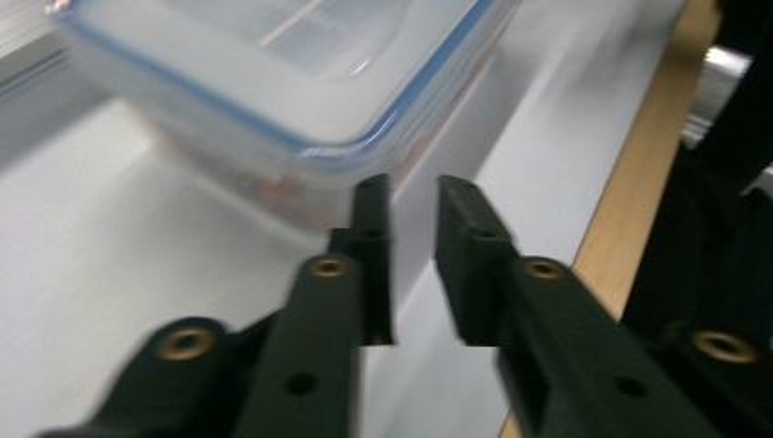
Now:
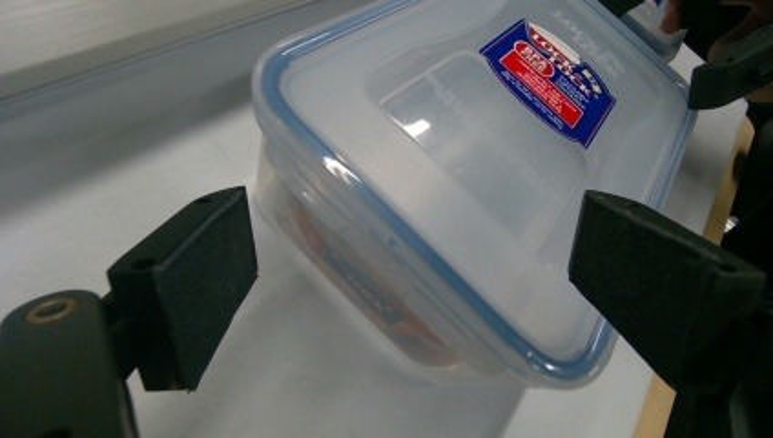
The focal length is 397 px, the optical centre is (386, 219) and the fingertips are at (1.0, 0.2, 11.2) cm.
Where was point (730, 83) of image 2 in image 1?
out of view
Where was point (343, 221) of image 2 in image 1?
[158, 108]
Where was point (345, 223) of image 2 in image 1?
[159, 108]
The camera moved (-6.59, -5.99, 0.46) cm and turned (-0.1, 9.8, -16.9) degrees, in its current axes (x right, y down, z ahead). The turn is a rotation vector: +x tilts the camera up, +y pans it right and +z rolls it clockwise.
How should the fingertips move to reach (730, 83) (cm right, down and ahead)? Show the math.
In image 1: out of view, so can't triangulate
Depth by eye ~ 16.6 cm
Right of the camera ~ 14.5 cm
Down from the camera ~ -5.8 cm
Offset = (right, down, depth) - fingertips = (14.5, -5.8, 16.6) - (1.0, 0.2, 11.2) = (13.5, -6.0, 5.4) cm
Would the fingertips close on that exact spot? no
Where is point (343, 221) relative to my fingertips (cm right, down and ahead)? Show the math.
In image 1: (158, 108)
Lens distortion: small
With the camera's turn undone = (158, 108) rotated by (0.1, -9.8, 16.9) degrees = (108, 15)
Disparity in x = 108 - 343 = -235 px
Pixels from centre = 108 - 386 = -278 px
Depth = (focal length * move right - pixels from centre * move ahead) / disparity = (397 * (-6.59) - (-278) * 0.46) / (-235) = (-2616.23 - (-127.88)) / (-235) = -2488.35 / (-235) = 10.6 cm
Right of the camera = (x - centre x) * depth / focal length = (343 - 386) * 10.6 / 397 = -1.1 cm
Down from the camera = (y - centre y) * depth / focal length = (221 - 219) * 10.6 / 397 = 0.1 cm
Offset = (right, down, depth) - fingertips = (-1.1, 0.1, 10.6) - (1.0, 0.2, 11.2) = (-2.1, -0.1, -0.6) cm
Would the fingertips close on that exact spot? maybe
